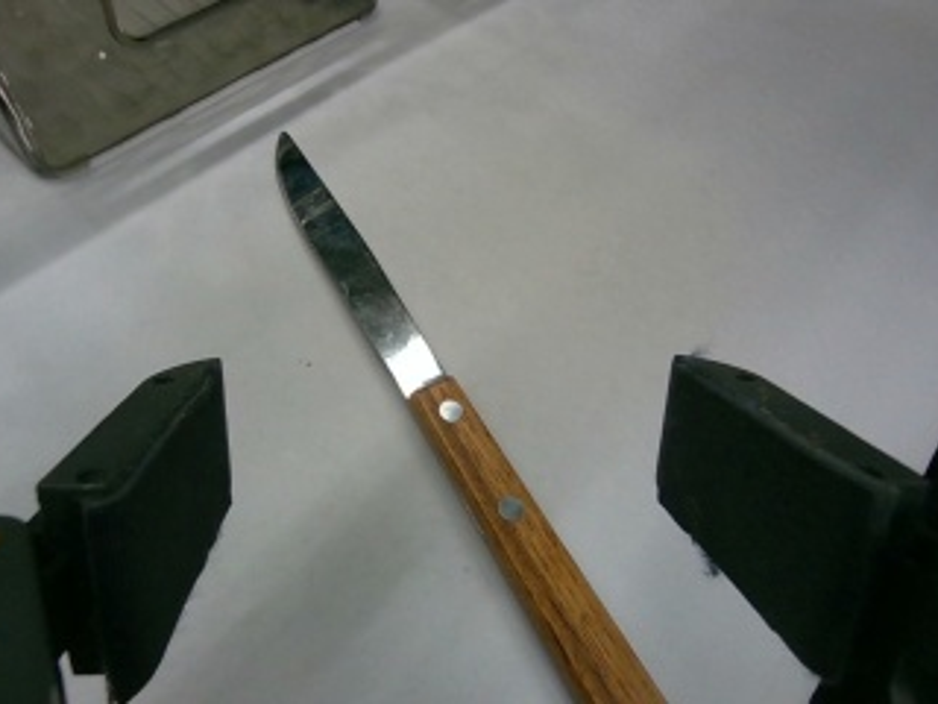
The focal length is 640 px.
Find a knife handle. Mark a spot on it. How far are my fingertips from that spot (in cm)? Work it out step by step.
Where the fingertips would meet: pixel (450, 395), depth ≈ 11.4 cm
Knife handle: pixel (605, 673), depth ≈ 13.0 cm
Ahead = object depth − fingertip depth = 13.0 − 11.4 = 1.6 cm
Right of the fingertips ≈ 3.4 cm
Down from the fingertips ≈ 5.8 cm
Distance = √(ahead² + right² + down²) = √(1.6² + 3.4² + 5.8²) = 6.9 cm
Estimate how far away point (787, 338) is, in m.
0.194
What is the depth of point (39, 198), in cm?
19.1
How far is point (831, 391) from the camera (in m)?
0.185
